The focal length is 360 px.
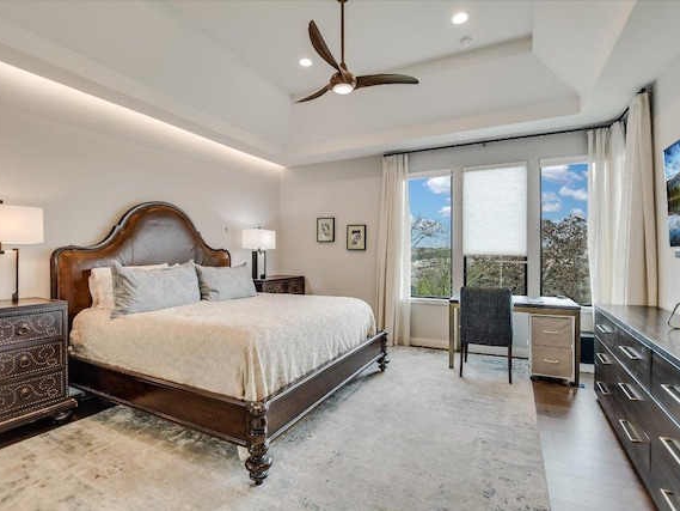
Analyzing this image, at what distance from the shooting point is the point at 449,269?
5.13 metres

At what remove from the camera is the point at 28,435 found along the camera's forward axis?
267 cm

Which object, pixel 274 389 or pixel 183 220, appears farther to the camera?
pixel 183 220

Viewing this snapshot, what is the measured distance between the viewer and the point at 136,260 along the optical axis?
3936 mm

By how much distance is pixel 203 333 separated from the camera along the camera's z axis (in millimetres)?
2430

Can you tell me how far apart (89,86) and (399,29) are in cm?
286

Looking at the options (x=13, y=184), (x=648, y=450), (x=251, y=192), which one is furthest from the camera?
(x=251, y=192)

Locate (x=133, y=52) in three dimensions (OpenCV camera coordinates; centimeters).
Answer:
(-183, -180, 324)

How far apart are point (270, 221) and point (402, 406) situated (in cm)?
392

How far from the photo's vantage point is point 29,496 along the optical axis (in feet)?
6.51

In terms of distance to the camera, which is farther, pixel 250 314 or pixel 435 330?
pixel 435 330

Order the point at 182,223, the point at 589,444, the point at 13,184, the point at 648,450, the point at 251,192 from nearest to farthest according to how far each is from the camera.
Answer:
1. the point at 648,450
2. the point at 589,444
3. the point at 13,184
4. the point at 182,223
5. the point at 251,192

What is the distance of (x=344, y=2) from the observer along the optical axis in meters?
2.94

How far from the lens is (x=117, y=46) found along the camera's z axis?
10.3 feet

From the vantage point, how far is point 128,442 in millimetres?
2544

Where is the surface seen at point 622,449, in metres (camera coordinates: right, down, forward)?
(1.90, 1.30, 2.41)

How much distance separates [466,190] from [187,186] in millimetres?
3686

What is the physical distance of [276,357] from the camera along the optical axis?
2.39 metres

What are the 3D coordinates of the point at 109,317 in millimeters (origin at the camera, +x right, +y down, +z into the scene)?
(-1900, 513, 3020)

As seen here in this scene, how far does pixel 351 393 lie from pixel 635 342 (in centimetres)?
222

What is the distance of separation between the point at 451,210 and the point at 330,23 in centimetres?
285

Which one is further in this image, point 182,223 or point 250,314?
point 182,223

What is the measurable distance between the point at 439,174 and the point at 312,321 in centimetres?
328
